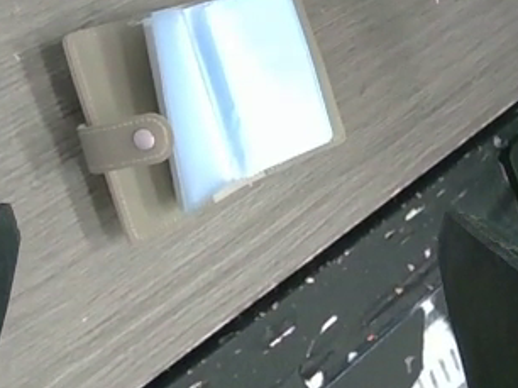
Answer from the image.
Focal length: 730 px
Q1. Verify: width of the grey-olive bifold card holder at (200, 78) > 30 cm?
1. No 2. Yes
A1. 1

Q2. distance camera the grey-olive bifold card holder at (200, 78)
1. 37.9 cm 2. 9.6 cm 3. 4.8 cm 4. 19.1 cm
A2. 1

